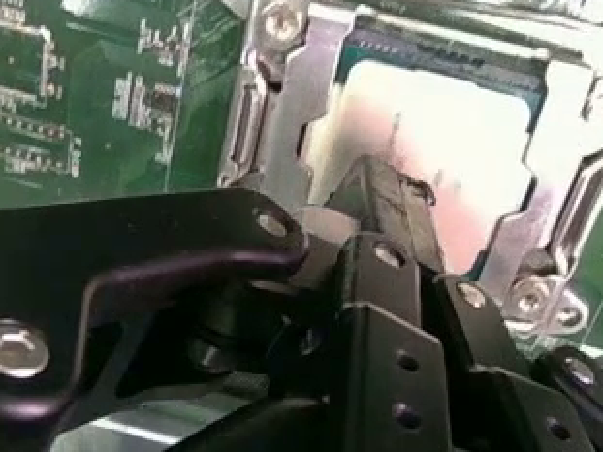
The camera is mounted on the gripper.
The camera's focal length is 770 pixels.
Estimate depth: the surface at (390, 68). No need to be exact. Tell me briefly. Answer: 16 centimetres.
Roughly how far is the surface at (289, 363) from the surface at (528, 66) in the actual scene? No need to be exact. Tell me briefly. Answer: Estimated: 9 centimetres.
I need to know if the surface at (572, 57) is closer than 40 centimetres to the camera. Return a boolean. Answer: True
I'd like to know the distance between the surface at (30, 28) and the surface at (318, 63). No need to be exact. Tell me briefly. Answer: About 7 centimetres.
Any idea how far the surface at (390, 68) is from the surface at (572, 57)? No need to be exact. Answer in a sentence. Answer: It comes to 4 centimetres.
